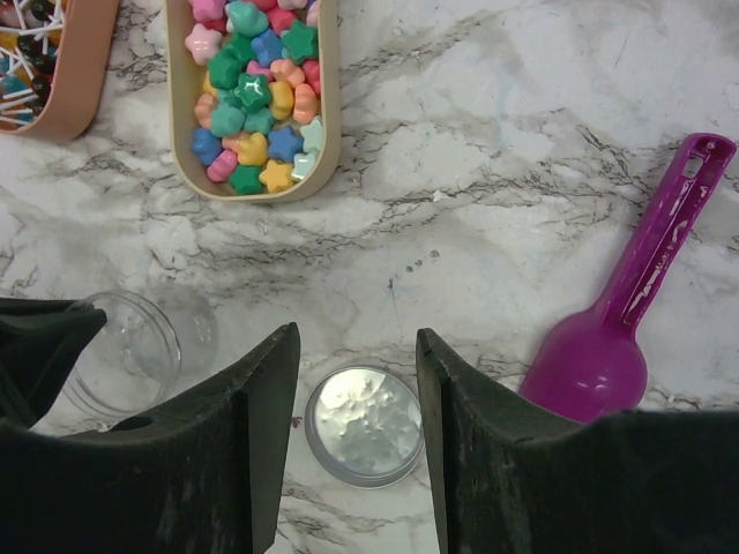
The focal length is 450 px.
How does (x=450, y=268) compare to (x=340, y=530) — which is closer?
(x=450, y=268)

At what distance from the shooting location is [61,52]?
29.2 cm

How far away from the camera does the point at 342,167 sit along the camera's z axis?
12.02 inches

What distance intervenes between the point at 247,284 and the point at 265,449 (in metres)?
0.232

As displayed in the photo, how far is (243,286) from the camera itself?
32.7cm

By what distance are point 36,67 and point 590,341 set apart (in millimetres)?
410

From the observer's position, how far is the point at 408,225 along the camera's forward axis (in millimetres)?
300

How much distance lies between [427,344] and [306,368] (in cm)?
21.1

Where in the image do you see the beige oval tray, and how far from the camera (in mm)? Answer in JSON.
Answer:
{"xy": [330, 104], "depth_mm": 271}

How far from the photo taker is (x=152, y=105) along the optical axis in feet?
1.080

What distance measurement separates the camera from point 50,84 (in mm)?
317

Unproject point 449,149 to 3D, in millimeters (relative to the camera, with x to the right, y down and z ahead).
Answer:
(49, -84, 290)

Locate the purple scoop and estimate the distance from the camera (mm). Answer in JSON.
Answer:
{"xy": [589, 364], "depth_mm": 249}

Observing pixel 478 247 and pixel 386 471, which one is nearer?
pixel 478 247

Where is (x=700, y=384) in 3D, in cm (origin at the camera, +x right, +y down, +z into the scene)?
(19.9, 6.4, 27.2)

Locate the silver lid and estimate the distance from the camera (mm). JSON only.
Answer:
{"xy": [363, 425], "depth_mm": 317}

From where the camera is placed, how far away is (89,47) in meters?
0.310

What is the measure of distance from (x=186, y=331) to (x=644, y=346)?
31.4cm

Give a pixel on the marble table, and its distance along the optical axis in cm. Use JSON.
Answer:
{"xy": [520, 150], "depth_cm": 28.2}

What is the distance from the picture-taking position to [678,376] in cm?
27.4

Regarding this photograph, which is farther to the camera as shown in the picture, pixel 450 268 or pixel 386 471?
pixel 386 471
